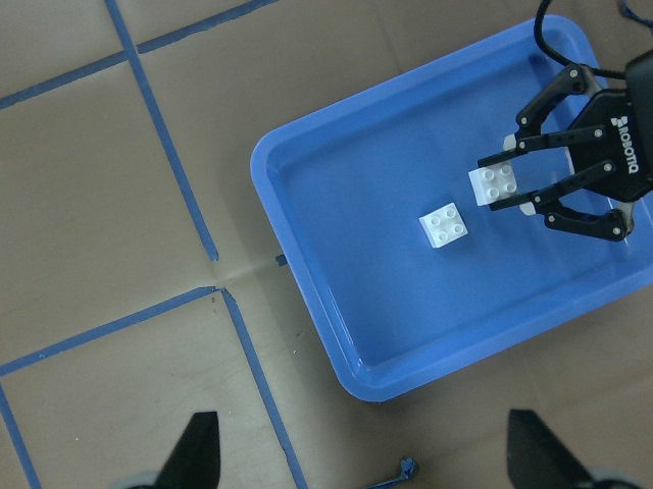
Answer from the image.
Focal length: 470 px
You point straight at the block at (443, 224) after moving 9.4 centimetres right and 4.8 centimetres up.
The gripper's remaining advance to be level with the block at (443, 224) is 28.9 centimetres.
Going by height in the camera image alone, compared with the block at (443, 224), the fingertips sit lower.
